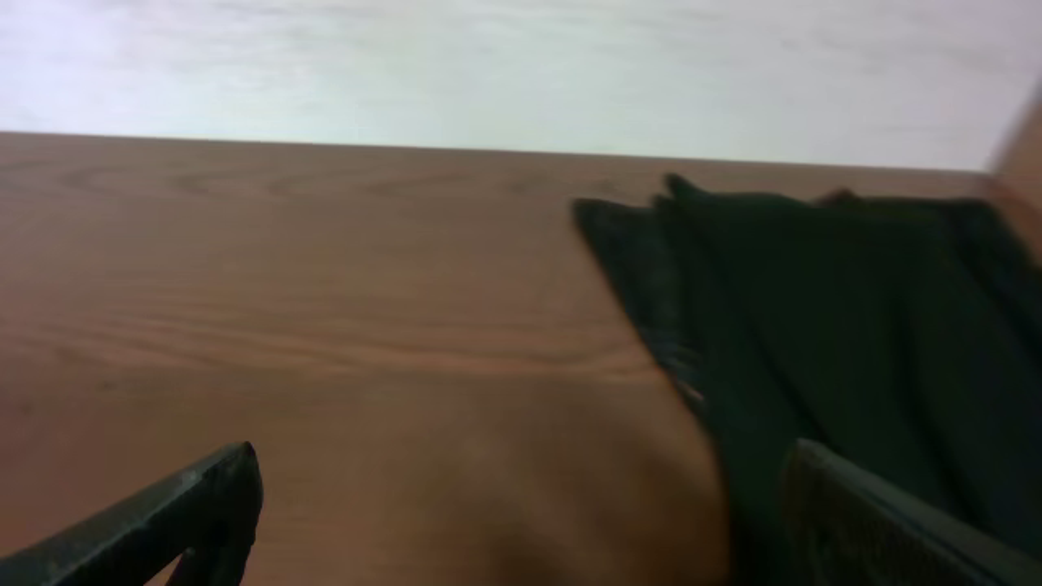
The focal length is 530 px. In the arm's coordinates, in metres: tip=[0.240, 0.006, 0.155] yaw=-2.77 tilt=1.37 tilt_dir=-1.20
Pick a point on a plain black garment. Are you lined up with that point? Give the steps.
Plain black garment: at (847, 327)
Where the gripper would land if lowered straight down: below the image
Offset right in the image ≈ 0.221 m
Offset up in the image ≈ 0.213 m
Image right, in the arm's axes = (cos(yaw), sin(yaw)) = (cos(-2.77), sin(-2.77)) = (-0.932, -0.363)
Image up, in the arm's axes = (-sin(yaw), cos(yaw)) = (0.363, -0.932)
Move = offset right · image right + offset up · image up = 0.221 · (-0.932, -0.363) + 0.213 · (0.363, -0.932) = (-0.129, -0.279) m
New position = tip + move = (0.240, 0.006) + (-0.129, -0.279) = (0.111, -0.273) m
Distance to move = √((-0.129)² + (-0.279)²) = 0.307 m
Lined up (within 0.02 m)? 0.307 ≥ 0.02, so no
